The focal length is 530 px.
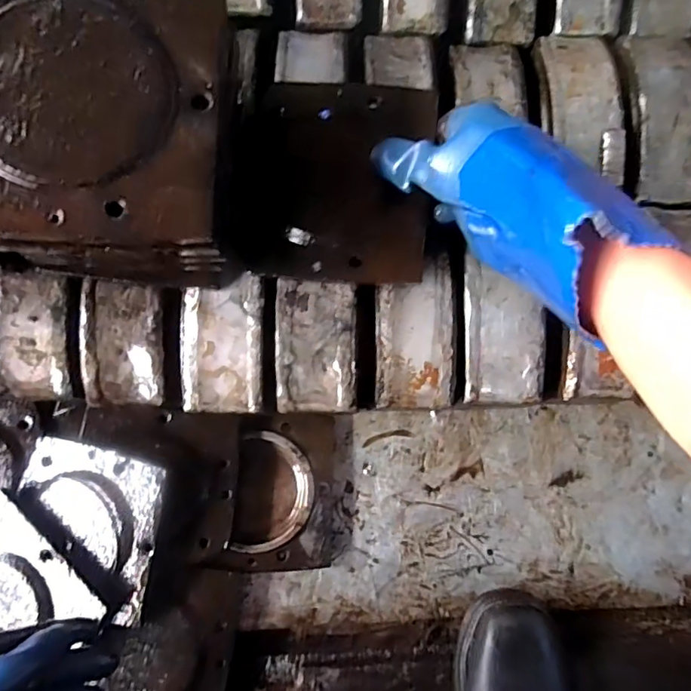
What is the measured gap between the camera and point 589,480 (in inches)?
22.40

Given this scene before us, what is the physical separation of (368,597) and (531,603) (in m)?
0.156

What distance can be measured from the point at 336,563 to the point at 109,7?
494 millimetres

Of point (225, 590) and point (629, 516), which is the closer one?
point (225, 590)

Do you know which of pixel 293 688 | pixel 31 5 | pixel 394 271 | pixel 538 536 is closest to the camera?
pixel 31 5

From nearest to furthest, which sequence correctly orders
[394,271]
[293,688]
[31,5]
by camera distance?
1. [31,5]
2. [394,271]
3. [293,688]

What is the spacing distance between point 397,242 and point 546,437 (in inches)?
12.18

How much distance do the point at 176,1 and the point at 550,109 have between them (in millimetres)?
306

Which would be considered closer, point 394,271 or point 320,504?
point 394,271

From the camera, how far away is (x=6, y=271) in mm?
390

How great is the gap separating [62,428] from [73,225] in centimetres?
32.9

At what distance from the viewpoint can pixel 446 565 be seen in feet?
1.795

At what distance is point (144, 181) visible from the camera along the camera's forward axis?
11.21 inches

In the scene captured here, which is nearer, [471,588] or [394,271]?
[394,271]

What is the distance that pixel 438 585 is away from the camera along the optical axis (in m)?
0.542

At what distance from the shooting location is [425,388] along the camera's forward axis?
41.3 cm

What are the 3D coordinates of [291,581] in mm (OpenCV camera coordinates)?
(-54, 238, 535)

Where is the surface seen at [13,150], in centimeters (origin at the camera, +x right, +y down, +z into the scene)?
(-17.3, -10.2, 27.7)

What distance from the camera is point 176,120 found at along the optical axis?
291 millimetres

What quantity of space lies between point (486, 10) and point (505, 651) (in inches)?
22.35

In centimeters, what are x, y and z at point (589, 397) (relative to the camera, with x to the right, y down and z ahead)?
(19.4, 4.1, 42.3)

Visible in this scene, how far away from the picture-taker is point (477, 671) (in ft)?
1.554

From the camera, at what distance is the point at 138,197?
283mm
